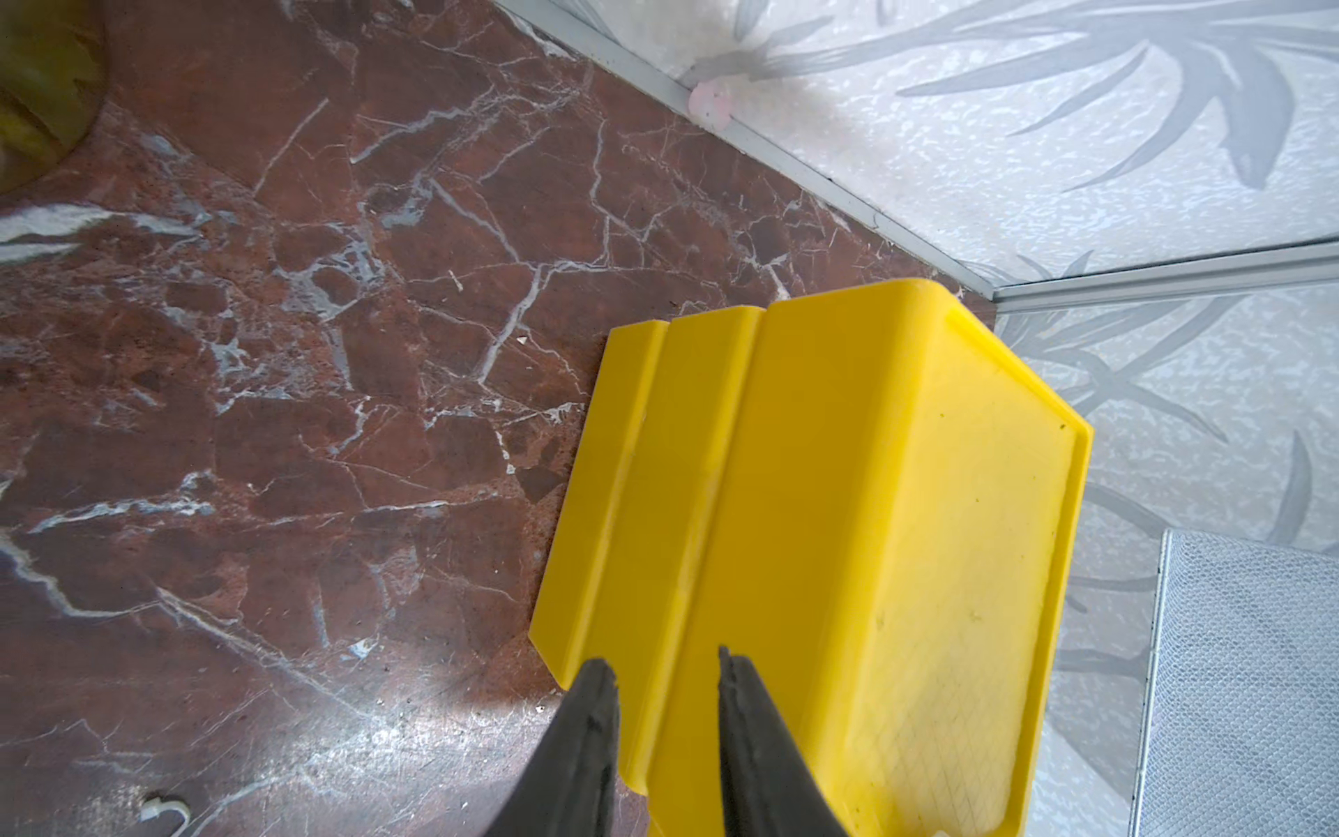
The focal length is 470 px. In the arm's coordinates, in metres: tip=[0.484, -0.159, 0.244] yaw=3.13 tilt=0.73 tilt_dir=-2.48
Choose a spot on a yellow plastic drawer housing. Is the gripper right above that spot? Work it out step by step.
Yellow plastic drawer housing: pixel (869, 472)
Going straight down, the gripper lands at: (448, 493)
Gap right in the image ≈ 0.080 m
Gap up in the image ≈ 0.032 m
Image right, in the arm's axes = (cos(yaw), sin(yaw)) = (cos(3.13), sin(3.13)) = (-1.000, 0.012)
Image up, in the arm's axes = (-sin(yaw), cos(yaw)) = (-0.012, -1.000)
Move = gap right × image right + gap up × image up = 0.080 × (-1.000, 0.012) + 0.032 × (-0.012, -1.000) = (-0.080, -0.031) m
New position = tip + move = (0.484, -0.159) + (-0.080, -0.031) = (0.404, -0.190) m
Distance to move = √((-0.080)² + (-0.031)²) = 0.086 m
Lined up (within 0.02 m)? 0.086 ≥ 0.02, so no
